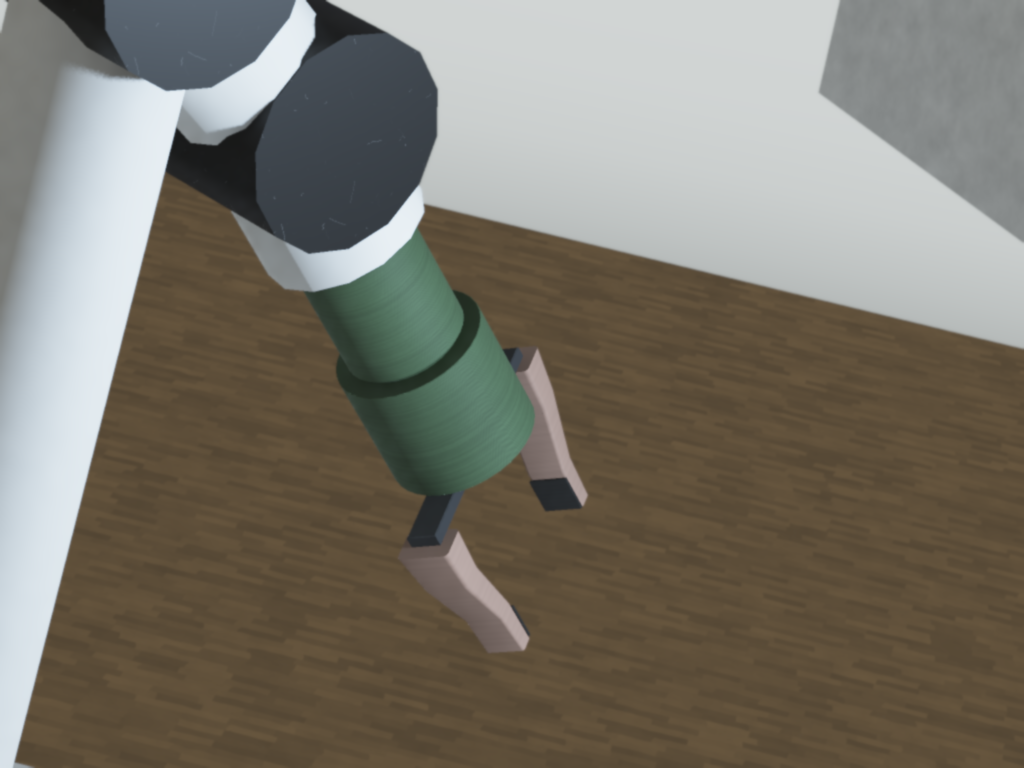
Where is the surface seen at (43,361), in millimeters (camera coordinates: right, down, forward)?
(-170, -8, 1479)

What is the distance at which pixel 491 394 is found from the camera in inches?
65.84

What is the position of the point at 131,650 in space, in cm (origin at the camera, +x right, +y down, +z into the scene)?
(-43.2, 30.3, 464.2)

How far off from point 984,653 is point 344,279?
3.579 metres

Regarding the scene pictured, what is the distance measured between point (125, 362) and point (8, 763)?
3935 mm

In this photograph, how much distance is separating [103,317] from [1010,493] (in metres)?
4.256

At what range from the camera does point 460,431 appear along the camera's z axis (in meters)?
1.669

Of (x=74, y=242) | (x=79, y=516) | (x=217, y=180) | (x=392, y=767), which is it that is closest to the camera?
(x=74, y=242)

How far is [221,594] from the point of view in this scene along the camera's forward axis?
190.23 inches

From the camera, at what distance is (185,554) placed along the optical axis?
4.920 metres

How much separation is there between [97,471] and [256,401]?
0.380 m

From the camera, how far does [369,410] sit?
5.474ft

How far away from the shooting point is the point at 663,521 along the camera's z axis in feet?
17.431

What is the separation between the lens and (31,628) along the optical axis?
1.524 meters

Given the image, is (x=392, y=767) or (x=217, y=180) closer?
(x=217, y=180)

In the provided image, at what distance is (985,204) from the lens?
6.857 metres

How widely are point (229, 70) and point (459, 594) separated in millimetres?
316

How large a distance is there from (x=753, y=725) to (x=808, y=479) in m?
0.830

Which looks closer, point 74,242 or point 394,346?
point 74,242

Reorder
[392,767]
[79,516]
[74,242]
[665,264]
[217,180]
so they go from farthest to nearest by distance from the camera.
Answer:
1. [665,264]
2. [79,516]
3. [392,767]
4. [217,180]
5. [74,242]

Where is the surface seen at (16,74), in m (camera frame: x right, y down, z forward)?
(-0.176, -0.110, 1.456)

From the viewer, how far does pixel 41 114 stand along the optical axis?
145.2 cm

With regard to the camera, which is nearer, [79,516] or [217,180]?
[217,180]
